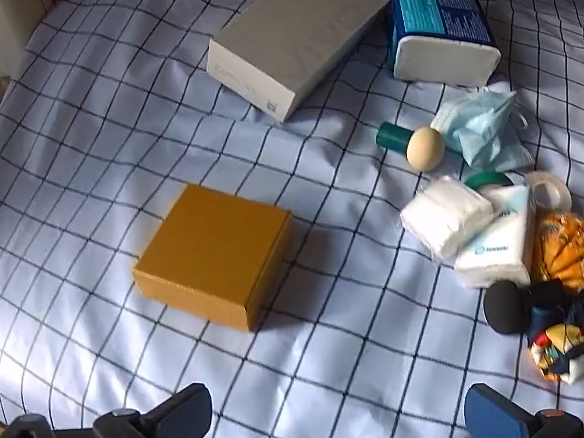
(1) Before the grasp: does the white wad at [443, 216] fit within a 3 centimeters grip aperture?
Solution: No.
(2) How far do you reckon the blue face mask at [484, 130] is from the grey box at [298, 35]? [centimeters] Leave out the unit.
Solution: 18.2
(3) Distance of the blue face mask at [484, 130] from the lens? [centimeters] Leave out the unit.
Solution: 33.4
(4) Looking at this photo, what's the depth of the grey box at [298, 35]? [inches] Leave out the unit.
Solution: 13.4
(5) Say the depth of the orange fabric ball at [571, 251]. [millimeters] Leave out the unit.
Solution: 280
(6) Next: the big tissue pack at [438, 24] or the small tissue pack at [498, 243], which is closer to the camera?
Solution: small tissue pack
